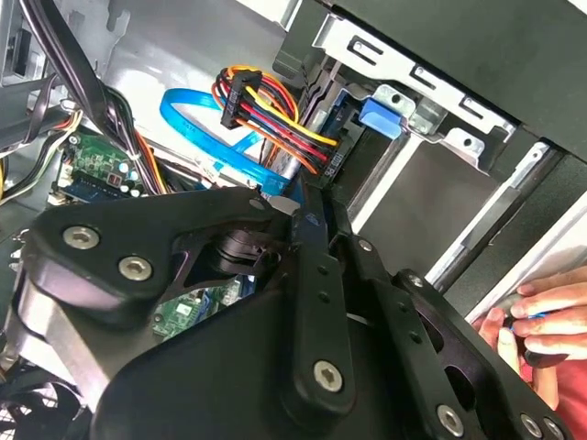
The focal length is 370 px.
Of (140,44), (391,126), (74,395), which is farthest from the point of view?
(74,395)

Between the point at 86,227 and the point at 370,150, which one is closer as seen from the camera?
the point at 86,227

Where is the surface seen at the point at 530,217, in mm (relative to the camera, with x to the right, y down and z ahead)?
(97, 0, 147)

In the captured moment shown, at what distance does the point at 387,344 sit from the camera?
8.1 cm

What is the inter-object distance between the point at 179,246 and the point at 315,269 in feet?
0.110

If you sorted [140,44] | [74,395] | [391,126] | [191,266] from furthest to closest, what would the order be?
[74,395], [140,44], [391,126], [191,266]

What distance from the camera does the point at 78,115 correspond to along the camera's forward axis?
0.265 m

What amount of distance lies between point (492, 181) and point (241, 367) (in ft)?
0.449

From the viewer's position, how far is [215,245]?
0.356ft

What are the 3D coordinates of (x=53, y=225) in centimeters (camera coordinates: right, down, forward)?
(-4.6, 0.1, 6.9)

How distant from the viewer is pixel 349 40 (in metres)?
0.122

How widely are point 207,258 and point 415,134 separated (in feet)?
0.319

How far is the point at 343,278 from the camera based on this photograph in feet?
0.394

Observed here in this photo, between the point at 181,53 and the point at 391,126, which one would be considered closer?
the point at 391,126

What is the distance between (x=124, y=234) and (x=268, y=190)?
97 mm

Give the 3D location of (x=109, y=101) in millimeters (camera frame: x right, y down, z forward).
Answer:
(-108, -70, 214)

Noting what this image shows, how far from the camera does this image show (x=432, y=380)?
72 mm

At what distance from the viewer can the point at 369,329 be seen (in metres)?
0.090

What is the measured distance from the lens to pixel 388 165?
0.518 ft

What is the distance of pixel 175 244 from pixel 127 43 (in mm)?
255

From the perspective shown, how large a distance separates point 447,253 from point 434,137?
5.2 centimetres

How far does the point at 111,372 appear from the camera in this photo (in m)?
0.061

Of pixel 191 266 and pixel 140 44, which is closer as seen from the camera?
pixel 191 266
